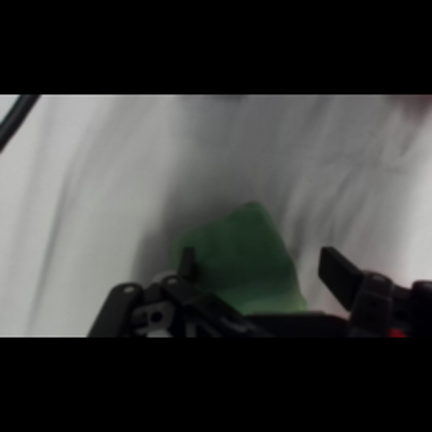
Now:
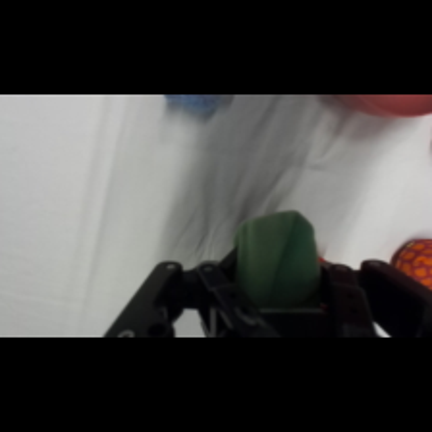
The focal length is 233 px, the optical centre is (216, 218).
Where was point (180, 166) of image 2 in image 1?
[198, 171]
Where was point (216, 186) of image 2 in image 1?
[255, 200]
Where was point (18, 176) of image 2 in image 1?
out of view
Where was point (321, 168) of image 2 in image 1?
[401, 172]
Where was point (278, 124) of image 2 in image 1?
[340, 110]
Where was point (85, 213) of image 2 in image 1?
[39, 248]
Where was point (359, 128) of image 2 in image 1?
out of view
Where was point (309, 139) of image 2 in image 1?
[383, 132]
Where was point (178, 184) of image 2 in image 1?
[195, 197]
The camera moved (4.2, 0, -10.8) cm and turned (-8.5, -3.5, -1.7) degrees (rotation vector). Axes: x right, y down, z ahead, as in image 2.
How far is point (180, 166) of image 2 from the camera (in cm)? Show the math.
Match in image 1: (198, 171)
Lens distortion: small
With the camera's turn undone = (198, 171) rotated by (8.5, 3.5, 1.7) degrees = (214, 133)
Parallax in x = 214 − 180 = 34 px
Pixels from centre = 214 − 216 = -2 px
Depth = (focal length × move right − pixels from centre × move ahead) / parallax = (233 × 4.2 − (-2) × (-10.8)) / 34 = (978.6 − 21.6) / 34 = 957 / 34 = 28.1 cm
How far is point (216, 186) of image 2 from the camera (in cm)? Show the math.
Match in image 1: (255, 200)
Lens distortion: small
With the camera's turn undone = (255, 200) rotated by (8.5, 3.5, 1.7) degrees = (272, 166)
Parallax in x = 272 − 216 = 56 px
Pixels from centre = 272 − 216 = 56 px
Depth = (focal length × move right − pixels from centre × move ahead) / parallax = (233 × 4.2 − 56 × (-10.8)) / 56 = (978.6 − (-604.8)) / 56 = 1583.4 / 56 = 28.3 cm
